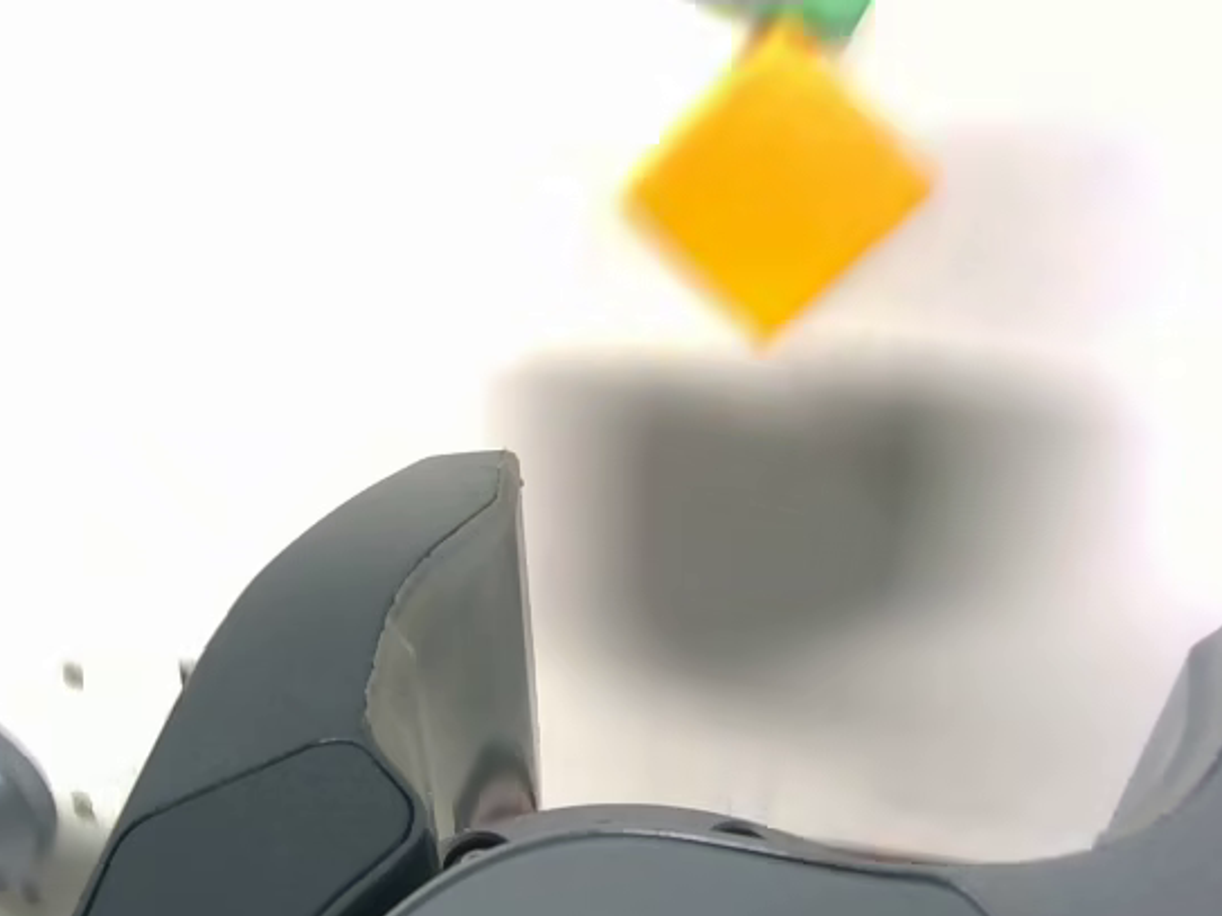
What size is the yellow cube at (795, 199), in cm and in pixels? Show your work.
True size ~ 4.1 cm
Endpoints: (701, 106), (856, 260)
Apparent size = sqrt((856 - 701)**2 + (260 - 106)**2) = 218 px
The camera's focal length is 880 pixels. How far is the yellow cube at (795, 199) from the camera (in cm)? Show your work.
Depth = focal length * true size / apparent size = 880 * 4.1 / 218 = 16.6 cm
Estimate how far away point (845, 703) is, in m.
0.260
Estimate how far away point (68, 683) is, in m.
0.304
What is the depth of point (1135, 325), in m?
0.196
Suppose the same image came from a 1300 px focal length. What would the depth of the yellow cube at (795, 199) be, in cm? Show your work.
Depth = focal length * true size / apparent size = 1300 * 4.1 / 218 = 24.4 cm
